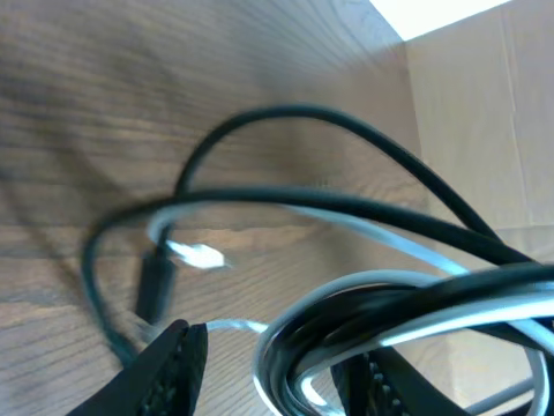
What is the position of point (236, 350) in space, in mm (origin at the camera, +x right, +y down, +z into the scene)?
(-28, 95, 250)

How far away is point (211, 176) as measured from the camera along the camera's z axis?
0.823 feet

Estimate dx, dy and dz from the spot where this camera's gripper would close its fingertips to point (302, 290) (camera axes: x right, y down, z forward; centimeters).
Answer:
(2.5, 3.9, 23.6)

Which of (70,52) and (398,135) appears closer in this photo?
(70,52)

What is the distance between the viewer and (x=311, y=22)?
41.4 cm

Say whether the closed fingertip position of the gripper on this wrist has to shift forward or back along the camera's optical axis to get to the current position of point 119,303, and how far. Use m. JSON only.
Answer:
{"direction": "forward", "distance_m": 0.088}

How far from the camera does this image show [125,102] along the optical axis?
200mm

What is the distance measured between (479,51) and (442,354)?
0.59m

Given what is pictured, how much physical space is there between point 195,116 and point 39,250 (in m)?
0.13

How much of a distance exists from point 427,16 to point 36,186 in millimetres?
753

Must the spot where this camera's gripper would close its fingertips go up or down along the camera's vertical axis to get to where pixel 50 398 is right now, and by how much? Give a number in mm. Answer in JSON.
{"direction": "down", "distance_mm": 45}

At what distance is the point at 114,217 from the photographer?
0.613 ft

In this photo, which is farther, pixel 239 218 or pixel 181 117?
pixel 239 218

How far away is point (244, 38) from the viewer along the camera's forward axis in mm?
302

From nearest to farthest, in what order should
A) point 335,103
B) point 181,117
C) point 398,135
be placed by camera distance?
point 181,117, point 335,103, point 398,135

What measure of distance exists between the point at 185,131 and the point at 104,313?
11.7 centimetres

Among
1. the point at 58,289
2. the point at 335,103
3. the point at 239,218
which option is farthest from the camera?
the point at 335,103

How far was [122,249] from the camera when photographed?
189mm

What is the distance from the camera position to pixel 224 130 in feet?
0.88

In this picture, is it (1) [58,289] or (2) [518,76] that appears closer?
(1) [58,289]

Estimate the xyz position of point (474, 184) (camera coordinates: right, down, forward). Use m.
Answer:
(0.388, -0.047, 0.739)

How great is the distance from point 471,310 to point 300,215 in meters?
0.27

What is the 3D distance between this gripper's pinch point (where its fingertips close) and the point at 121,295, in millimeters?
117

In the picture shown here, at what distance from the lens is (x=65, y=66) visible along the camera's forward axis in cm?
17.5

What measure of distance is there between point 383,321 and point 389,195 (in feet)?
1.69

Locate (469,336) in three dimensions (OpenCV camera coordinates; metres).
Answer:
(0.385, 0.258, 0.753)

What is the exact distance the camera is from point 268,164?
0.31m
